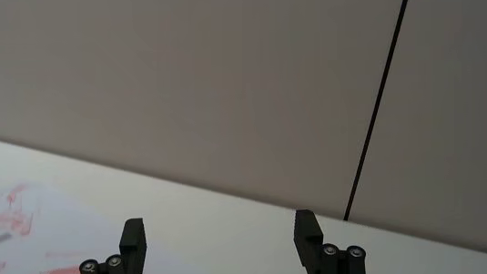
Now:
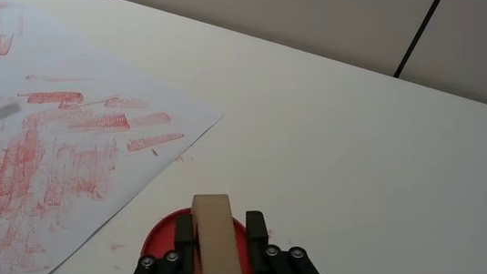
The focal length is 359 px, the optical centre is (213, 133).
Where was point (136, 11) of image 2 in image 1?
[132, 180]
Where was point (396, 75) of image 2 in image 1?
[345, 218]
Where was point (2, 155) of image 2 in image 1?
out of view
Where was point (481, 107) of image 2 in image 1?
[416, 242]
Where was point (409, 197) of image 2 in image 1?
out of view
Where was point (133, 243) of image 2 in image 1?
out of view
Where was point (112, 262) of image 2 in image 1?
out of view
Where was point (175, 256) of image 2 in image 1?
out of view
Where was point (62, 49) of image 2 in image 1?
[73, 224]
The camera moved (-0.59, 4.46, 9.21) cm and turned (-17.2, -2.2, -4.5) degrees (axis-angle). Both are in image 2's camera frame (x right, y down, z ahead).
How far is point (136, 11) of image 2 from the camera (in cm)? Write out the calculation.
In image 1: (132, 180)
Lens distortion: small
Without the rotation = (132, 180) rotated by (17.2, 2.2, 4.5) degrees = (147, 66)
Disparity in y = 66 − 11 = 55 px
Pixels from centre = 66 − 133 = -67 px
Depth = (focal length × move down − pixels from centre × move ahead) ÷ disparity = (359 × 4.46 − (-67) × 9.21) ÷ 55 = (1601.14 − (-617.07)) ÷ 55 = 2218.21 ÷ 55 = 40.3 cm
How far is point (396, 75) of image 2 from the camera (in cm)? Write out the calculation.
In image 1: (345, 218)
Lens distortion: small
Without the rotation = (345, 218) rotated by (17.2, 2.2, 4.5) degrees = (354, 120)
Disparity in y = 120 − 75 = 45 px
Pixels from centre = 120 − 133 = -13 px
Depth = (focal length × move down − pixels from centre × move ahead) ÷ disparity = (359 × 4.46 − (-13) × 9.21) ÷ 45 = (1601.14 − (-119.73)) ÷ 45 = 1720.87 ÷ 45 = 38.2 cm
